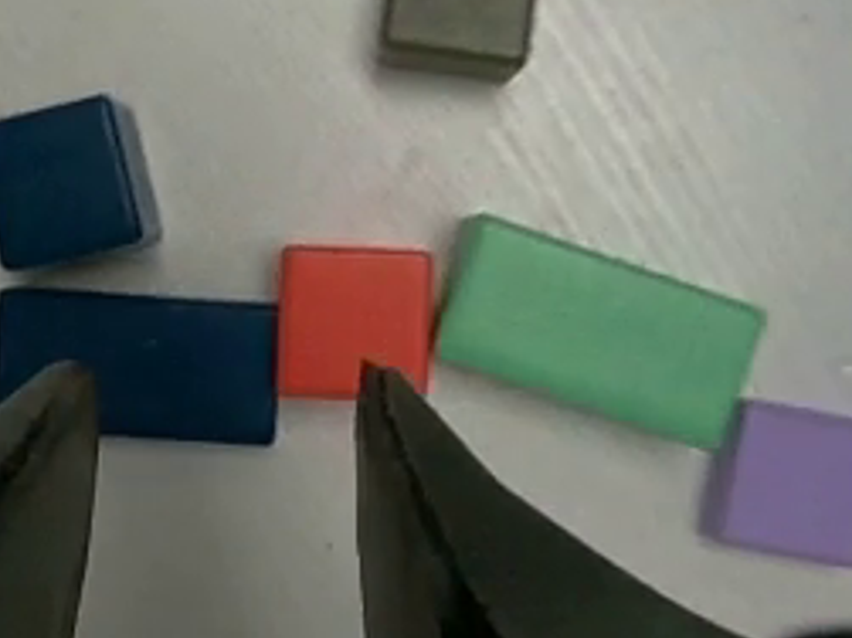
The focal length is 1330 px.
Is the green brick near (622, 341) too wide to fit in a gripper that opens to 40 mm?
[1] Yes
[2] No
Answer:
[2] No
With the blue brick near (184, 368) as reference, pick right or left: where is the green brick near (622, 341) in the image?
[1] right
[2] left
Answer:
[1] right
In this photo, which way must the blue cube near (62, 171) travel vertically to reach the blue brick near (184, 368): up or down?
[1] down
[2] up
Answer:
[1] down
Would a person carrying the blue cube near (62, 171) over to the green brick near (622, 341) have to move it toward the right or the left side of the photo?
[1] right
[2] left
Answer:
[1] right
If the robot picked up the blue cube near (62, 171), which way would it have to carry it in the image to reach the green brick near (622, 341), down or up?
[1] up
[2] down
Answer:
[2] down
